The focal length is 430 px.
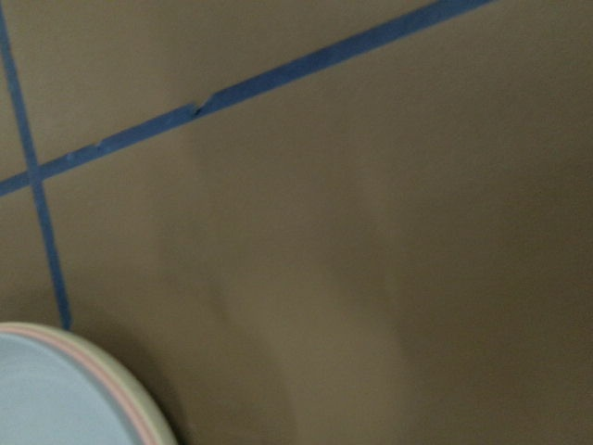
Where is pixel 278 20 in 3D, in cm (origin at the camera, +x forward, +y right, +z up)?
(22.5, -1.0, 10.5)

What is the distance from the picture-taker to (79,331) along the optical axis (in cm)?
27.2

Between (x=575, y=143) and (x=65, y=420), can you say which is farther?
(x=65, y=420)

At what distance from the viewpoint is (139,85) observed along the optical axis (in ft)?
0.83

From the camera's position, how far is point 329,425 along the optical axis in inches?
8.79

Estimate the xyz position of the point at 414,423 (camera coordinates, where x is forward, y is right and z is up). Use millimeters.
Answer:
(210, 57, -99)

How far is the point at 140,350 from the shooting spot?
0.26 metres

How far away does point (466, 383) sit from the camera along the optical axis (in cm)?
20.0

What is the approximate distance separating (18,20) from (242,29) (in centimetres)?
16.5

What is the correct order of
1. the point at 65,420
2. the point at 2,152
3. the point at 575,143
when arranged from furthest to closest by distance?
1. the point at 2,152
2. the point at 65,420
3. the point at 575,143

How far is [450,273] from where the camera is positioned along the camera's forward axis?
20.0cm

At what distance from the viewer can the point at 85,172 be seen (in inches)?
10.55

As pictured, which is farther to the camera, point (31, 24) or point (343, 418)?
point (31, 24)

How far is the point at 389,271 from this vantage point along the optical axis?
8.28 inches

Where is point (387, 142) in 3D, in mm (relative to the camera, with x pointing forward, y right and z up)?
(207, 44, 38)

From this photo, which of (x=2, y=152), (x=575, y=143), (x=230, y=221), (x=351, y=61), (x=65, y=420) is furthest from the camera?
(x=2, y=152)

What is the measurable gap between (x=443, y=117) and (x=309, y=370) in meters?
0.14

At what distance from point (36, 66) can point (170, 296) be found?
0.577ft

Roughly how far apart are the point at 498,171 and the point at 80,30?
0.26 metres

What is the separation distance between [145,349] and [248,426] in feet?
0.25

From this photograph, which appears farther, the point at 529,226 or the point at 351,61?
the point at 351,61

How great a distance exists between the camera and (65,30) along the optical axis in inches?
10.63

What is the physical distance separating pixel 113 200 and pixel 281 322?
0.13m
